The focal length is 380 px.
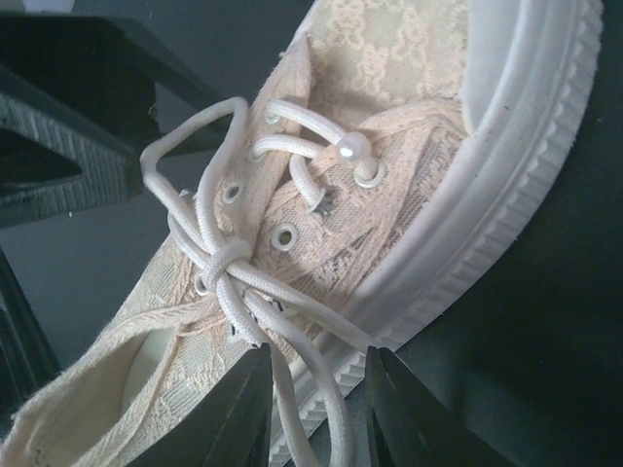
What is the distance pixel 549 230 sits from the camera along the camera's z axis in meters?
0.115

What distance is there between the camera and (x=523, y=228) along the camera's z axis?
0.116m

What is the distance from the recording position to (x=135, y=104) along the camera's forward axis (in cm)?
17.6

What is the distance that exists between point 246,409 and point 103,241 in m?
0.297

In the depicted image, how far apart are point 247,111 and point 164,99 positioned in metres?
0.182

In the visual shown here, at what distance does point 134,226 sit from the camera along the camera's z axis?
28.3 cm

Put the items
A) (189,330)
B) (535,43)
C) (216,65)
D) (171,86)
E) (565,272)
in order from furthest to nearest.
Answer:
(216,65) → (171,86) → (189,330) → (565,272) → (535,43)

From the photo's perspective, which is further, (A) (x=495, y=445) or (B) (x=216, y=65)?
(B) (x=216, y=65)

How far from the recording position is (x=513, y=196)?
0.104 meters

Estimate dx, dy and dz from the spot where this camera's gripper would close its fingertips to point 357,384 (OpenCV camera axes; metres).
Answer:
(0.016, 0.023, 0.047)

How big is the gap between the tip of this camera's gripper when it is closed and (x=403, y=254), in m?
0.038

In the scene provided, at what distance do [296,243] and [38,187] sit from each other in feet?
0.271

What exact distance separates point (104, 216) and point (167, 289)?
8.80 inches

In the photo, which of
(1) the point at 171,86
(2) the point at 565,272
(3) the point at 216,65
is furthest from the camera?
(3) the point at 216,65

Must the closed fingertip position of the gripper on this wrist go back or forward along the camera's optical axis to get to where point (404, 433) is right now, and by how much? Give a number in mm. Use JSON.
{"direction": "back", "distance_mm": 38}

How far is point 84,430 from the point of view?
0.158 metres

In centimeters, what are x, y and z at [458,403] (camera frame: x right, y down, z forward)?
(4.9, 5.4, 12.2)

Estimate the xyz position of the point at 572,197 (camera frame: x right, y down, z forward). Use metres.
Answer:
(0.080, -0.011, 0.113)

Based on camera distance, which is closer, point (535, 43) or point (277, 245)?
point (535, 43)

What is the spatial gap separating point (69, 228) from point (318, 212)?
0.348 metres

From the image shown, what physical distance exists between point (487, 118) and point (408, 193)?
2.6 centimetres

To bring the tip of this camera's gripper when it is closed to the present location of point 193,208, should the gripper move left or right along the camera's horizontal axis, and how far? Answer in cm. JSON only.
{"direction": "left", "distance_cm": 4.0}

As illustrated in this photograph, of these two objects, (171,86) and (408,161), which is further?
(171,86)

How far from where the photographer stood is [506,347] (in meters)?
0.117

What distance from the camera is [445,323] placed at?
5.10 inches

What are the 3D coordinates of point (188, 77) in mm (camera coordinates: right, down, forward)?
(-50, -66, 158)

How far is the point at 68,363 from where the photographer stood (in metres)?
0.313
